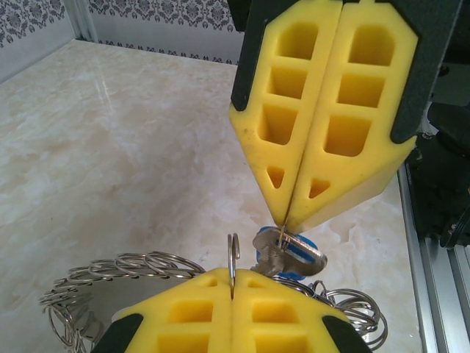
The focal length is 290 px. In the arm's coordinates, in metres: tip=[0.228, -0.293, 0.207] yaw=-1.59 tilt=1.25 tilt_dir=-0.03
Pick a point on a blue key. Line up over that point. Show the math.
Blue key: at (301, 254)
Spot straight below the gripper: below the picture
Error right in the picture: about 0.023 m
Error up in the picture: about 0.008 m
Picture right, in the arm's axes = (cos(yaw), sin(yaw)) = (cos(-1.59), sin(-1.59)) = (-0.019, -1.000)
Picture up, in the arm's axes = (-sin(yaw), cos(yaw)) = (1.000, -0.019)
Move = error right * picture right + error up * picture up = 0.023 * (-0.019, -1.000) + 0.008 * (1.000, -0.019) = (0.008, -0.023) m
Target = tip + move = (0.228, -0.293) + (0.008, -0.023) = (0.236, -0.316) m
Length of the move = sqrt(0.008^2 + (-0.023)^2) = 0.024 m
Already lined up (within 0.02 m)? 0.024 >= 0.02, so no
